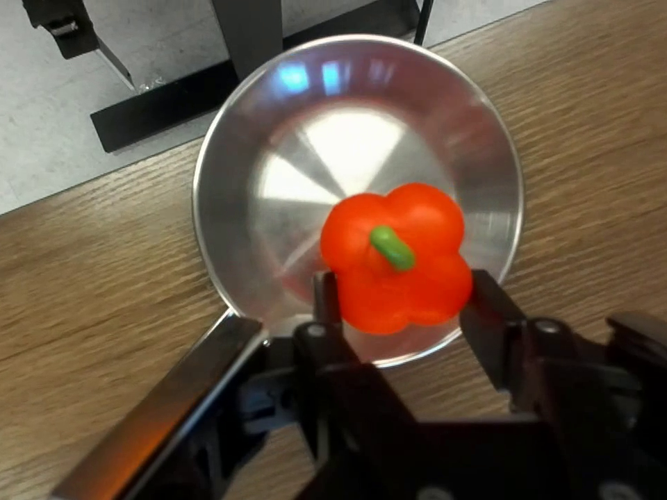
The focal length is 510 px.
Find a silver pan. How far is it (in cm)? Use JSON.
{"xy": [357, 117], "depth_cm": 22.6}
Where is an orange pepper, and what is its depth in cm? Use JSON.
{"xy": [394, 233], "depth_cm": 14.4}
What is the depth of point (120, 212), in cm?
22.9
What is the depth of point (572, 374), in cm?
10.1
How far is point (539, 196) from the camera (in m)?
0.234
